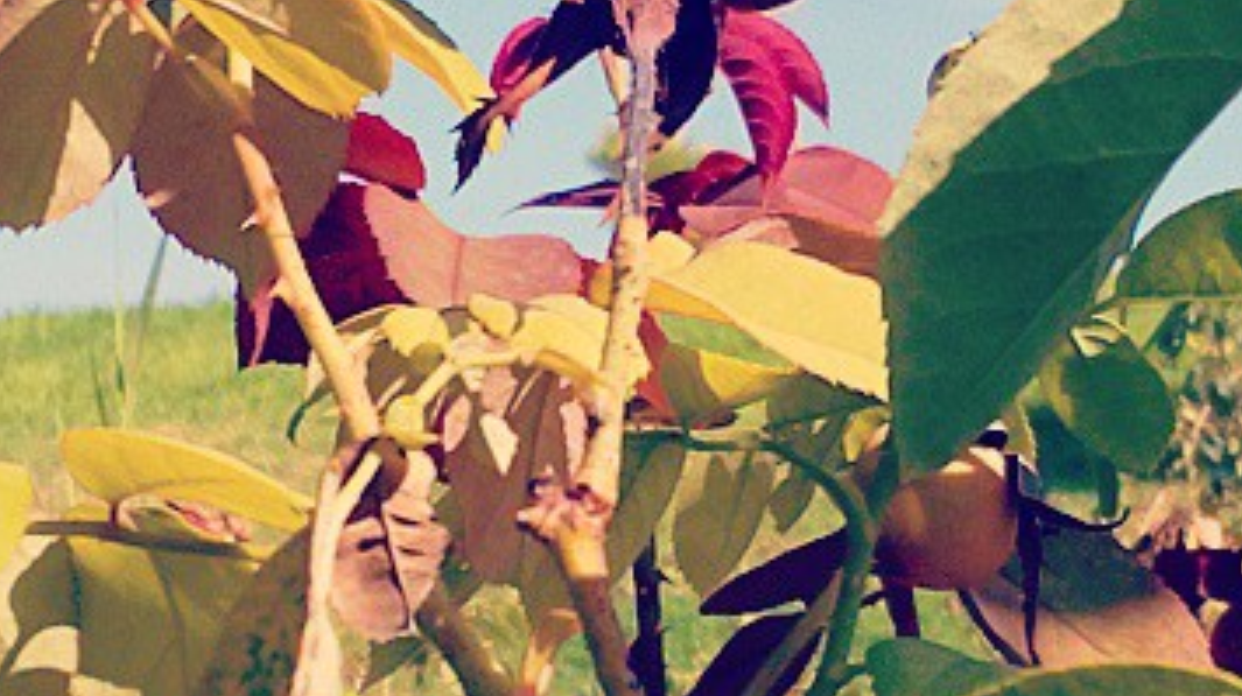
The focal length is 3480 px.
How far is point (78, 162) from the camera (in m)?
0.49
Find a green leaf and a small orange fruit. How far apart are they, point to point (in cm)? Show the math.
Green leaf: at (1096, 113), depth ≈ 38.8 cm
Small orange fruit: at (949, 526), depth ≈ 49.0 cm
Offset in the image plane ≈ 5.6 cm
Depth offset = 49.0 - 38.8 = 10.2 cm
Distance = √(offset in the image plane² + depth offset²) = √(5.6² + 10.2²) = 11.6 cm
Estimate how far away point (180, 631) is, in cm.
48.7
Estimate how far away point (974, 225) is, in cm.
39.1
